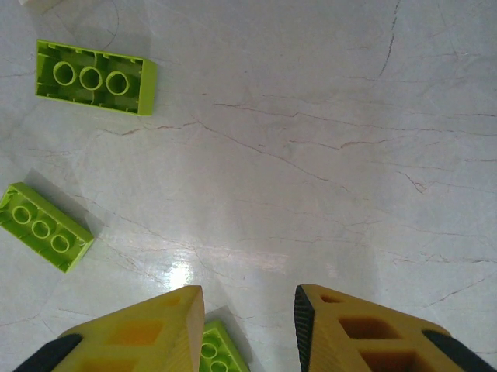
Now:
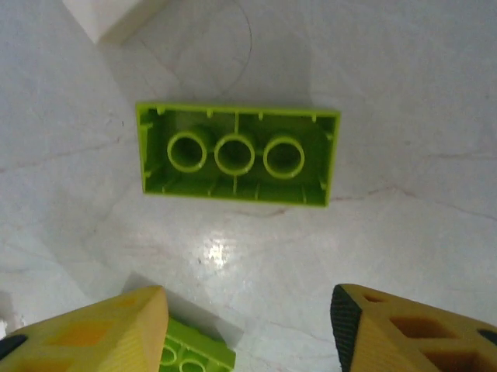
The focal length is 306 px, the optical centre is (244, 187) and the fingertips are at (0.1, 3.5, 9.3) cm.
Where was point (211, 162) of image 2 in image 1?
[78, 81]
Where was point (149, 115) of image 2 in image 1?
[47, 50]
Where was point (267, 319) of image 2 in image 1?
[120, 215]
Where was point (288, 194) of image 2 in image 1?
[119, 106]
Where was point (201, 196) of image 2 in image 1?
[69, 101]
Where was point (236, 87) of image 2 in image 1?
[109, 48]
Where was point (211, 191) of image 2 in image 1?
[75, 99]
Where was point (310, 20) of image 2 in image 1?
[150, 15]
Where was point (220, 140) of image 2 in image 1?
[83, 68]
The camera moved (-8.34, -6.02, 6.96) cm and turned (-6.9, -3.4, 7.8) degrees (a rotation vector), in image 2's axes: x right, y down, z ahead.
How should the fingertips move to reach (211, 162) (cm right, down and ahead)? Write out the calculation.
Same point in image 1: (78, 81)
Lens distortion: small
Corrected for the turn = (78, 81) rotated by (6.9, 3.4, -7.8) degrees = (79, 65)
Shift in x = 79 - 211 = -132 px
Pixels from centre = 79 - 244 = -165 px
Depth = (focal length * move right - pixels from centre * move ahead) / shift = (306 * (-8.34) - (-165) * 6.96) / (-132) = (-2552.04 - (-1148.4)) / (-132) = -1403.64 / (-132) = 10.6 cm
Right of the camera = (x - centre x) * depth / focal length = (211 - 244) * 10.6 / 306 = -1.1 cm
Down from the camera = (y - centre y) * depth / focal length = (162 - 187) * 10.6 / 306 = -0.9 cm
From the fingertips = (right, down, depth) - fingertips = (-1.1, -0.9, 10.6) - (0.1, 3.5, 9.3) = (-1.2, -4.4, 1.3) cm
Would the fingertips close on that exact spot? no
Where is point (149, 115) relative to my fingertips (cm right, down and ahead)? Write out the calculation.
Same point in image 1: (47, 50)
Lens distortion: small
Corrected for the turn = (47, 50) rotated by (6.9, 3.4, -7.8) degrees = (42, 38)
Shift in x = 42 - 149 = -107 px
Pixels from centre = 42 - 244 = -202 px
Depth = (focal length * move right - pixels from centre * move ahead) / shift = (306 * (-8.34) - (-202) * 6.96) / (-107) = (-2552.04 - (-1405.92)) / (-107) = -1146.12 / (-107) = 10.7 cm
Right of the camera = (x - centre x) * depth / focal length = (149 - 244) * 10.7 / 306 = -3.3 cm
Down from the camera = (y - centre y) * depth / focal length = (115 - 187) * 10.7 / 306 = -2.5 cm
From the fingertips = (right, down, depth) - fingertips = (-3.3, -2.5, 10.7) - (0.1, 3.5, 9.3) = (-3.4, -6.0, 1.4) cm
Would the fingertips close on that exact spot? no
